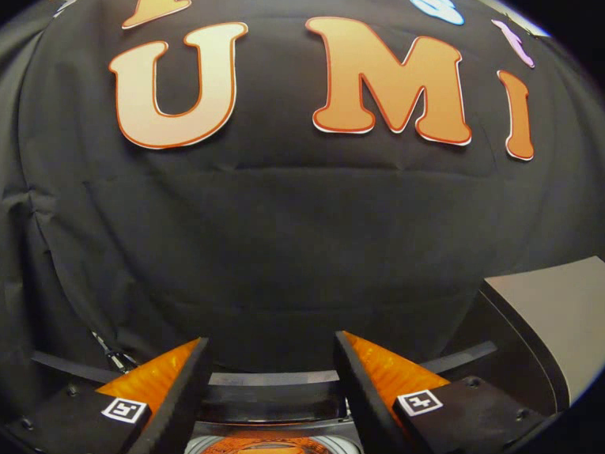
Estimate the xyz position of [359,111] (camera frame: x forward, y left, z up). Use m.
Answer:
(0.440, -0.117, 0.258)

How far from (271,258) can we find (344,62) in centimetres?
50.8

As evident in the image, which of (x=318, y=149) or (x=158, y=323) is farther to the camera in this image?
(x=158, y=323)

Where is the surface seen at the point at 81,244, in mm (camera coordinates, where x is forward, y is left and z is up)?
(489, 590, -49)

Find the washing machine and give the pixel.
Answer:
(272,421)

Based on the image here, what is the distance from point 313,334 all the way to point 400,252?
349 millimetres

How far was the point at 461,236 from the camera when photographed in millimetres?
562

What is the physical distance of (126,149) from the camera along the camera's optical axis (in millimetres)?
444

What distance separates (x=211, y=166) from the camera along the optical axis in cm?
47.5

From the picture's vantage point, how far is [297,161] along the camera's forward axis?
48.0 centimetres

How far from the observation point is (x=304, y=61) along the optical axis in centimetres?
39.6

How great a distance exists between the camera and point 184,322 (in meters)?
0.63

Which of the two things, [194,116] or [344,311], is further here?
[344,311]

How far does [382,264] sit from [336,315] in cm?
19.8

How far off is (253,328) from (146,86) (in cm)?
75.1

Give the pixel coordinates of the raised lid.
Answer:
(564,319)

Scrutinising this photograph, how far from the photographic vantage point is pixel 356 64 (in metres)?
0.40

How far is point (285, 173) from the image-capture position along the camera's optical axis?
48.9 cm
